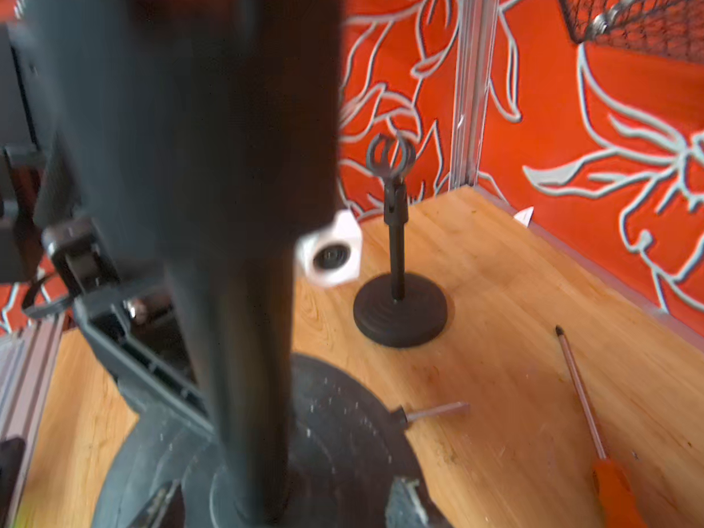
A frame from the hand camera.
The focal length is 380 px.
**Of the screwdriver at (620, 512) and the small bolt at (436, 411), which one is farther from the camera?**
The small bolt

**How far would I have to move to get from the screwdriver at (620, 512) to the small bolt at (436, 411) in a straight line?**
14.7cm

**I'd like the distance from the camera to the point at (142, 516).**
6.9cm

